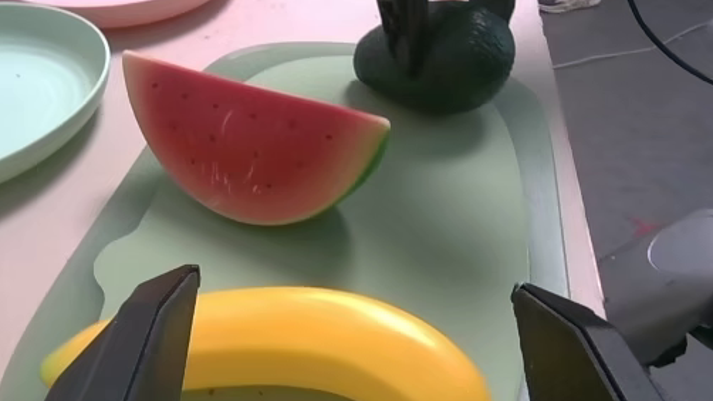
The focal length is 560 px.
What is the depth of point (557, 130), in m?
0.320
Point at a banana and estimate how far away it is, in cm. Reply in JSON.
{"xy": [345, 344], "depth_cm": 18.8}
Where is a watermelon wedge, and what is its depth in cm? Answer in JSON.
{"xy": [267, 157], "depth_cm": 22.9}
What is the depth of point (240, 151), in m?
0.234
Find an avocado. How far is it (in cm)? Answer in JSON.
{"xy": [466, 67], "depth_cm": 29.4}
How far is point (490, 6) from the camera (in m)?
0.320
